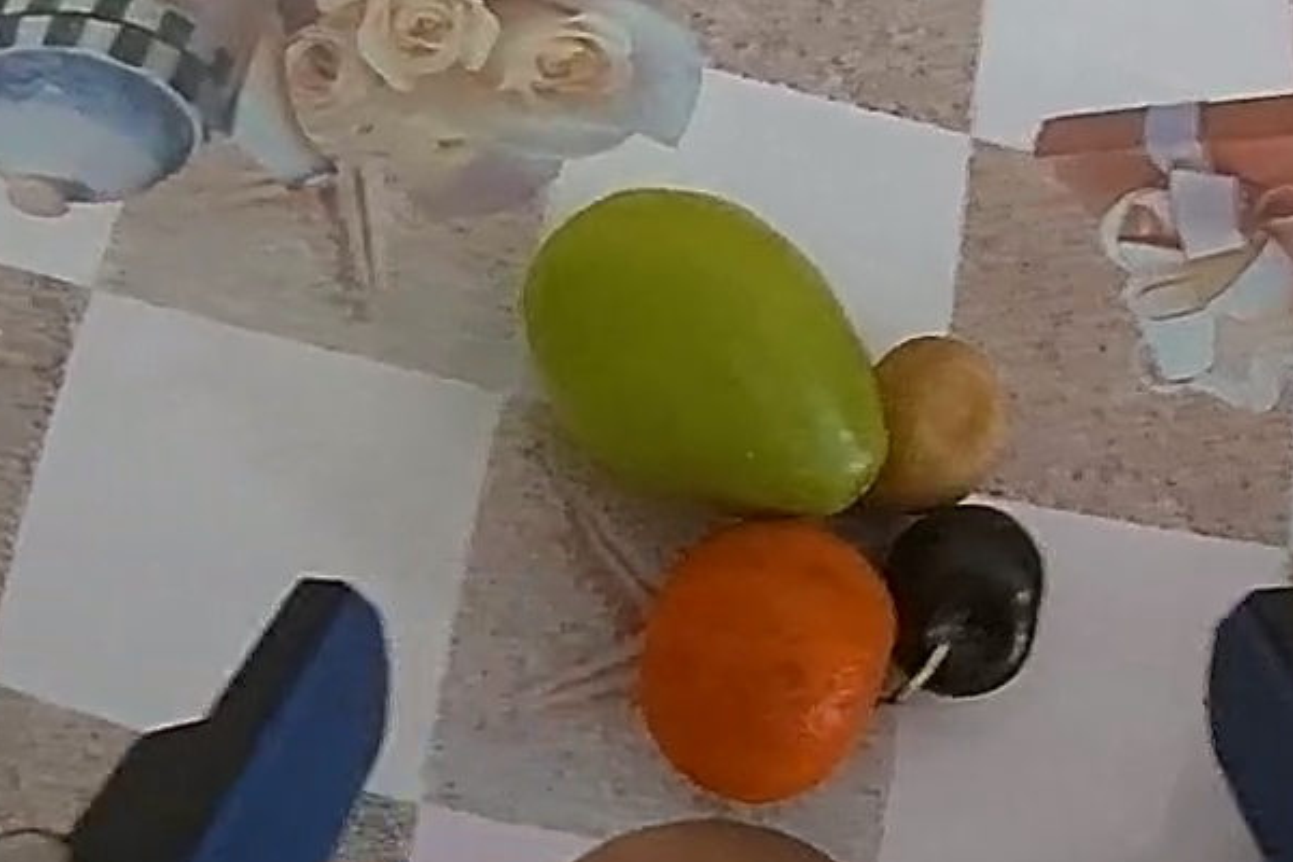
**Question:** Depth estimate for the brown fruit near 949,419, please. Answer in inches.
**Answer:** Close to 7.2in.

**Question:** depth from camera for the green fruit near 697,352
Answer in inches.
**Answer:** 6.6in from the camera.

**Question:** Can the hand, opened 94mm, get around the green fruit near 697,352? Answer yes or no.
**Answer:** yes

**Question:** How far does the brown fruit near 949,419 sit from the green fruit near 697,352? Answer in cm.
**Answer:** 3.9cm

